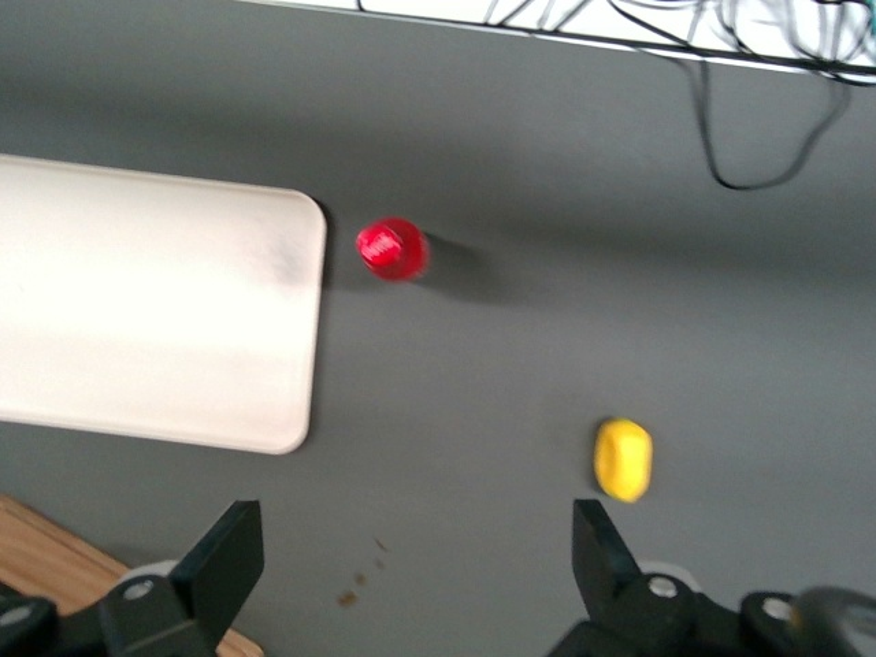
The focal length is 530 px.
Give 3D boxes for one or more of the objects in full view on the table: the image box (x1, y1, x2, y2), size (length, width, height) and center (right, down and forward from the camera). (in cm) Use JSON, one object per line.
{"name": "red cylinder", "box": [356, 218, 430, 282], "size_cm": [4.3, 4.1, 18.5], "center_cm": [-2.7, -6.2, 44.0]}

